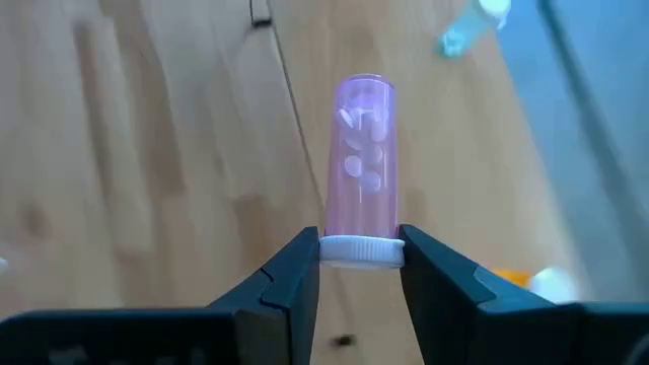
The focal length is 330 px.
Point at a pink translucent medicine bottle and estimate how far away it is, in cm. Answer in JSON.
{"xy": [359, 242], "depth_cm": 9.3}
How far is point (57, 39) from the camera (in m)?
0.371
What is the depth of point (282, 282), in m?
0.068
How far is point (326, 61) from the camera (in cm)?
26.4
